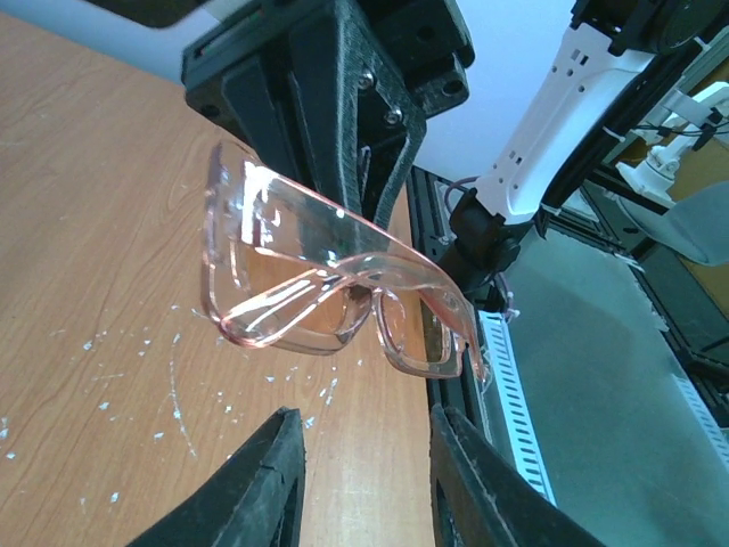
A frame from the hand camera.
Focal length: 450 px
farther from camera (the spot at 152,491 vs the spot at 630,356): spot at 630,356
viewer distance to the spot at 560,473 (inches): 18.7
the spot at 394,513 depth (inches): 14.5
distant one of the spot at 636,97, the spot at 627,483: spot at 636,97
est. distance the spot at 152,491 to the spot at 394,513 (inches): 7.5
the spot at 560,473 to the spot at 636,97 straight line (inches): 19.1
the spot at 390,250 ↔ the spot at 630,356 distance (inches): 28.6
distance from camera to the spot at 390,250 (inches): 4.9
